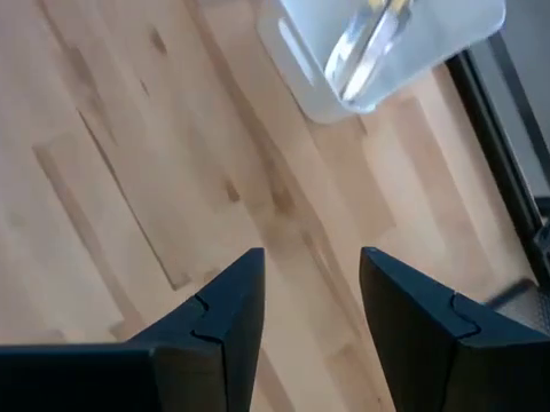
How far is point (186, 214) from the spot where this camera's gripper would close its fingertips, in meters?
0.233

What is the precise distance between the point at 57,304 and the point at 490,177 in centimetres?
44.8

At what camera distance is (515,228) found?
0.424 meters

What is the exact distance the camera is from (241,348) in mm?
71

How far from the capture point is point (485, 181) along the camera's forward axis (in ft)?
1.360

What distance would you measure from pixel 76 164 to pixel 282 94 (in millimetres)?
188

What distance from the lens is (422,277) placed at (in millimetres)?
84

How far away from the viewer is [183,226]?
323mm

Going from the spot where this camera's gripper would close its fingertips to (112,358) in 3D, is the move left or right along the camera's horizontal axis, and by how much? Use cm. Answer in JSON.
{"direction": "left", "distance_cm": 2.8}

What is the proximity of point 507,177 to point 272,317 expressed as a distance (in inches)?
11.85

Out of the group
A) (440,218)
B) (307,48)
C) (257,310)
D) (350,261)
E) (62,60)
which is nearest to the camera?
(257,310)

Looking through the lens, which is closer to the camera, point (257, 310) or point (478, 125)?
point (257, 310)

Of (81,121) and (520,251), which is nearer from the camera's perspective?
(81,121)

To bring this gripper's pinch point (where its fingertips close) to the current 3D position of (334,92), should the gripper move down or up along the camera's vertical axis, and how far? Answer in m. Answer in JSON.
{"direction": "up", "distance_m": 0.103}

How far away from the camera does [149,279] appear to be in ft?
1.030

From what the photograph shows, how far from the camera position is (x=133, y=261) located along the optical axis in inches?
12.24

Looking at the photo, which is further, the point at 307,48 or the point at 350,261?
the point at 350,261

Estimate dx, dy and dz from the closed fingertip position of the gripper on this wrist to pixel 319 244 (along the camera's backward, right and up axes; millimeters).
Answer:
(-247, 29, -19)

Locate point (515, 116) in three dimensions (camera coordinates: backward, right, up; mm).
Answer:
(-1542, 1020, 382)

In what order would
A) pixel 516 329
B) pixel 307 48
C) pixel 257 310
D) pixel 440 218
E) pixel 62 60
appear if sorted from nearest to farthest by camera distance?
pixel 516 329 < pixel 257 310 < pixel 307 48 < pixel 62 60 < pixel 440 218

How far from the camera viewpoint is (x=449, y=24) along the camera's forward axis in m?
0.360

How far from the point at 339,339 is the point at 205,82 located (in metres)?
0.270

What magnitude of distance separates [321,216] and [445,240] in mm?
147

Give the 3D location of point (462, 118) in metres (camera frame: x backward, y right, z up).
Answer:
(-0.409, 0.210, 0.098)

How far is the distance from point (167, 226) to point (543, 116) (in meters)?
1.843

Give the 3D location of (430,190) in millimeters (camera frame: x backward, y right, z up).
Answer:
(-393, 166, 17)

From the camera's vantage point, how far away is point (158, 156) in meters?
0.319
